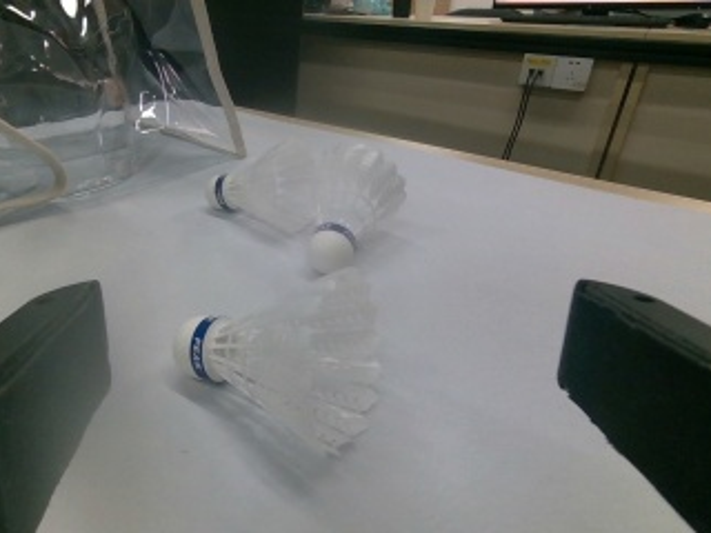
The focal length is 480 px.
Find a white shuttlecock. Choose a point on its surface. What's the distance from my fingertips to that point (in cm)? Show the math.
Where the fingertips would meet: pixel (328, 293), depth ≈ 11.2 cm
White shuttlecock: pixel (361, 194), depth ≈ 28.4 cm
Ahead = object depth - fingertip depth = 28.4 - 11.2 = 17.2 cm
Right of the fingertips ≈ 3.3 cm
Down from the fingertips ≈ -4.8 cm
Distance = √(ahead² + right² + down²) = √(17.2² + 3.3² + (-4.8)²) = 18.2 cm
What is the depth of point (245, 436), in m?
0.175
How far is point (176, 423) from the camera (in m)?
0.180
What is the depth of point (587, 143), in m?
1.334
